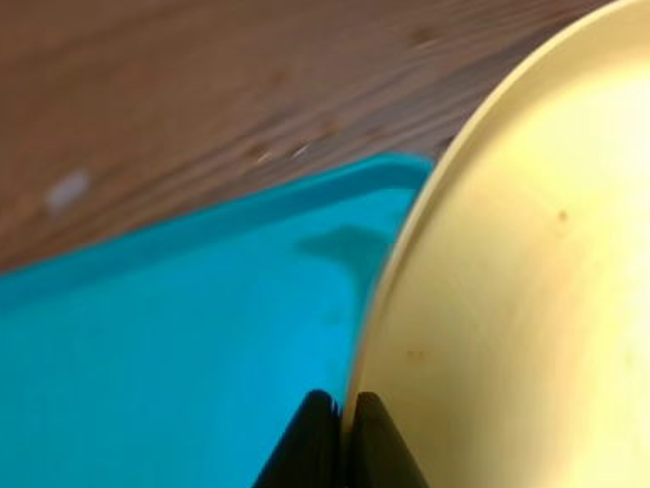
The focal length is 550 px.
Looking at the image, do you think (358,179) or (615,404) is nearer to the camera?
(615,404)

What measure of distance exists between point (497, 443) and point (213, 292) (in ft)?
0.700

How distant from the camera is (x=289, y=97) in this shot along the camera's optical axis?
12.62 inches

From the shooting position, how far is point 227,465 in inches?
11.27

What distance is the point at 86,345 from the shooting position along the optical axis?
12.12 inches

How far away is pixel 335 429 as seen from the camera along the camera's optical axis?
0.278 ft

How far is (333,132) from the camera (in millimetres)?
313

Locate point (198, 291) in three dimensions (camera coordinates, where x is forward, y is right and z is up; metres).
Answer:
(0.305, -0.069, -0.026)

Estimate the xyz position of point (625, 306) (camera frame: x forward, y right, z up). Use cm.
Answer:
(12.0, 6.7, -1.4)

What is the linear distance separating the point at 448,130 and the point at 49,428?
0.891ft

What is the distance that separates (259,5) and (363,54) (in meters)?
0.074

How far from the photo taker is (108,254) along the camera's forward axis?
30.5 cm

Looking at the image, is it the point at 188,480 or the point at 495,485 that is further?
the point at 188,480

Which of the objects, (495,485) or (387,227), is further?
(387,227)

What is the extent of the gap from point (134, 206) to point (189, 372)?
101mm

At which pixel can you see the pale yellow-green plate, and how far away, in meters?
[610,257], 0.118 meters

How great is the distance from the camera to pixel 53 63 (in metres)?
0.347

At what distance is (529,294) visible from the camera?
11.4 cm
